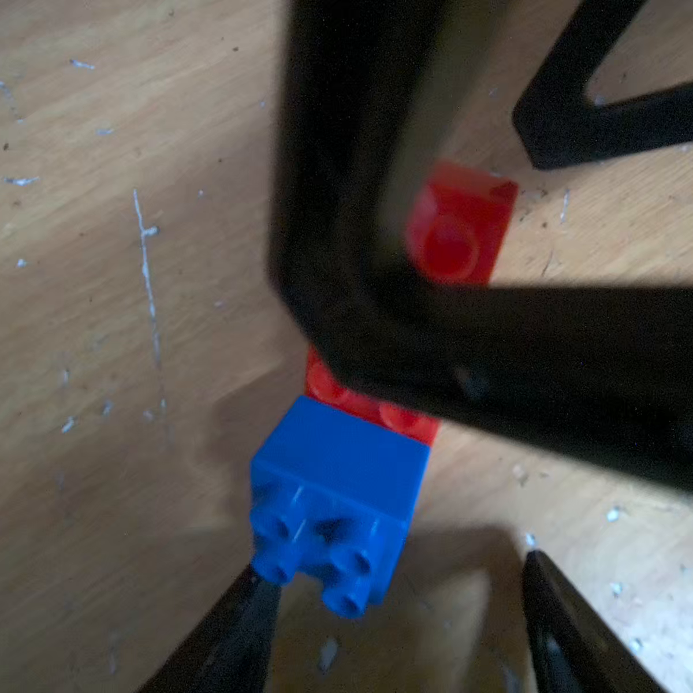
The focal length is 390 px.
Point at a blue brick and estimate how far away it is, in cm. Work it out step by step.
Position in the image: (318, 515)
Opposite edges: (251, 477), (405, 538)
Apparent size = √((405 − 251)² + (538 − 477)²) = 166 px
True size ≈ 3.3 cm
Depth = focal length × true size ÷ apparent size = 390 × 3.3 ÷ 166 = 7.8 cm
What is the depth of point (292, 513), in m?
0.075
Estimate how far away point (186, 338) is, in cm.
11.7
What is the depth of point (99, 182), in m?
0.132
